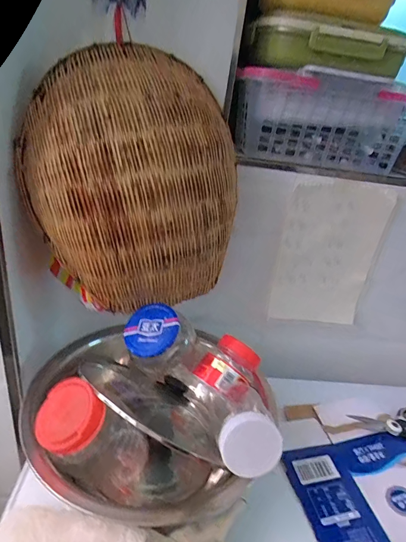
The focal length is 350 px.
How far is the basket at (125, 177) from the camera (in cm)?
49.2
